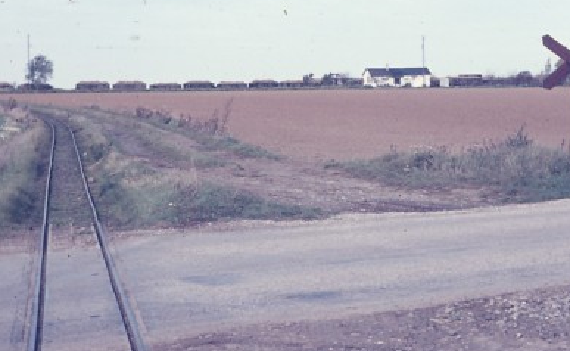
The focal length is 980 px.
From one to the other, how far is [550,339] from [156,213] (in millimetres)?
10064

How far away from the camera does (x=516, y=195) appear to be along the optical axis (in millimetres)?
20103

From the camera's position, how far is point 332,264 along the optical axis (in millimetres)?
12555

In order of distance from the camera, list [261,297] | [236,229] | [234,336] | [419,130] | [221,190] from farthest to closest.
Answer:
1. [419,130]
2. [221,190]
3. [236,229]
4. [261,297]
5. [234,336]

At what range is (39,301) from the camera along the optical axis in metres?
10.7

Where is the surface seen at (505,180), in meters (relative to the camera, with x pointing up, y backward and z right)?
(-0.11, -21.40, 4.78)

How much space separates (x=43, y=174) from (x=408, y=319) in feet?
66.0

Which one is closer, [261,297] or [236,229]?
[261,297]

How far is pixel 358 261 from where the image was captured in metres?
12.7

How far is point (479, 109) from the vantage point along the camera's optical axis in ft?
240

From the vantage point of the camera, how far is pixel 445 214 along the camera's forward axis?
1728 centimetres

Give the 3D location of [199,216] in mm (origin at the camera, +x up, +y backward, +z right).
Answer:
(-711, -17266, -1499)

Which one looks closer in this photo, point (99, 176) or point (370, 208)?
point (370, 208)

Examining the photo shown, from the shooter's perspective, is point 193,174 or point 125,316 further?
point 193,174

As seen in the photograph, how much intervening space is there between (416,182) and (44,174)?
11234mm

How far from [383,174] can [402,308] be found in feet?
46.7

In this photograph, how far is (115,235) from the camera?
52.2ft

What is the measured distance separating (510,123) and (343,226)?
42.9 meters

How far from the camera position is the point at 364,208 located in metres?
18.4

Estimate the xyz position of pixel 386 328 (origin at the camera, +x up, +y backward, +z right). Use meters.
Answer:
(-1.43, -9.27, 0.95)

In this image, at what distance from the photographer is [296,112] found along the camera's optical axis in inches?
3046

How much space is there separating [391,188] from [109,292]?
11841 mm

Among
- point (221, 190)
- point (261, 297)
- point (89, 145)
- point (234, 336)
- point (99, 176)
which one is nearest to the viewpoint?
point (234, 336)
